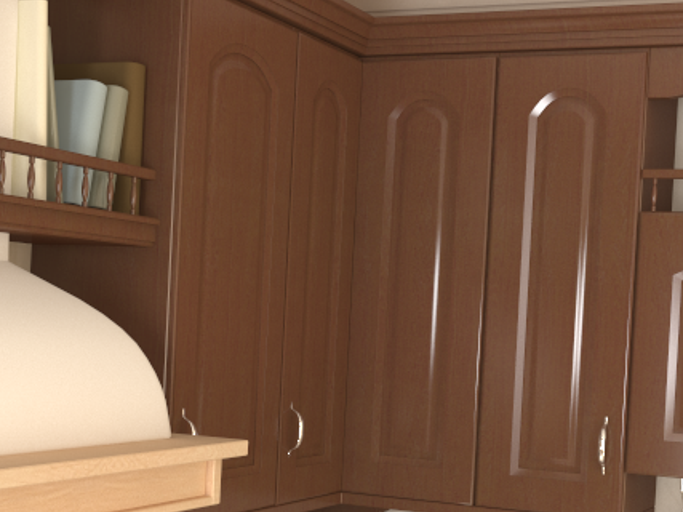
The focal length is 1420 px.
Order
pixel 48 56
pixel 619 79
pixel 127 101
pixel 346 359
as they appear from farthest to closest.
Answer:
pixel 346 359
pixel 619 79
pixel 127 101
pixel 48 56

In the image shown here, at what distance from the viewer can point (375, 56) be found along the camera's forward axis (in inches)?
120

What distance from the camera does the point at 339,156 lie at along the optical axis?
295 centimetres

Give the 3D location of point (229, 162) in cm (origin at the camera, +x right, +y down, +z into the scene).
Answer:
(-20, -16, 253)

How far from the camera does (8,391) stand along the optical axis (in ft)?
6.19

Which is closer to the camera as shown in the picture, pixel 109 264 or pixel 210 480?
pixel 210 480

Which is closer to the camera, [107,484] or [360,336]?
[107,484]

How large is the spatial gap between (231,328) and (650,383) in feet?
2.71

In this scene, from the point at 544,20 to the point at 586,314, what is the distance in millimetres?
588

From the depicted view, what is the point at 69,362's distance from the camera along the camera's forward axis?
2.03 meters

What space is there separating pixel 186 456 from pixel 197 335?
38 cm

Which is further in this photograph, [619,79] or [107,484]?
[619,79]

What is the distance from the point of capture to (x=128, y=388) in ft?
7.04

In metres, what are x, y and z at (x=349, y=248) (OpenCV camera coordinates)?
(0.02, -0.01, 2.99)

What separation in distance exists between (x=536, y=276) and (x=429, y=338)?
26cm

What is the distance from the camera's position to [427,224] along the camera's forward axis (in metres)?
2.95

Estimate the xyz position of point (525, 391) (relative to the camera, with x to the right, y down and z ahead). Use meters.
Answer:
(0.37, 0.27, 2.85)

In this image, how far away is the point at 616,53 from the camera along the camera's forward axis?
2.81 meters

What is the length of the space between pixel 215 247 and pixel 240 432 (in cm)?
36

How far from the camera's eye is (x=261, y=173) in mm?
2642

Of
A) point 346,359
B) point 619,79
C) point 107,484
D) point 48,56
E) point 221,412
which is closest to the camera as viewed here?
point 107,484

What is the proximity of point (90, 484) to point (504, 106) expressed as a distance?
4.29 feet

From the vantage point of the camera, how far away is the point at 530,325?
285 centimetres
